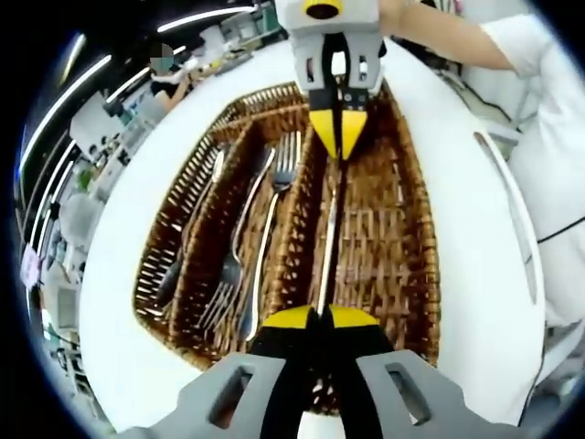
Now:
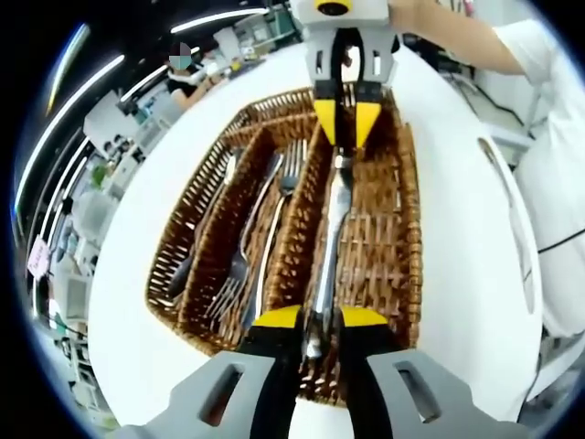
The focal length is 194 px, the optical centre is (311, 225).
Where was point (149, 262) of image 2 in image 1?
[135, 269]
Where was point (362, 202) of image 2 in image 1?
[363, 197]
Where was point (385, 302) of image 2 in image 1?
[394, 301]
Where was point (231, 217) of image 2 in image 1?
[221, 216]
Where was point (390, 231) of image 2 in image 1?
[395, 226]
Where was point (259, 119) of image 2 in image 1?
[247, 113]
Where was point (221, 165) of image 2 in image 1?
[208, 162]
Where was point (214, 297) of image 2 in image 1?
[206, 305]
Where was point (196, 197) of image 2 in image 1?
[182, 196]
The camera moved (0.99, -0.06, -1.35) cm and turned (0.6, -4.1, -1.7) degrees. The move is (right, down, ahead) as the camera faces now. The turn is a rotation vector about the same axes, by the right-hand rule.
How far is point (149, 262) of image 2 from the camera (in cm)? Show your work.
In image 1: (135, 269)
Lens distortion: too large to triangulate
Depth by eye ≈ 23.9 cm
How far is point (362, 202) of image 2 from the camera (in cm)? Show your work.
In image 1: (363, 197)
Lens distortion: small
Corrected for the turn = (363, 197) rotated by (-0.6, 4.1, 1.7) degrees = (379, 200)
Parallax in x = 379 - 362 = 17 px
Pixels from centre = 379 - 311 = 68 px
Depth = (focal length * move right - pixels from centre * move ahead) / parallax = (194 * 0.99 - 68 * (-1.35)) / 17 = (192.06 - (-91.8)) / 17 = 283.86 / 17 = 16.7 cm
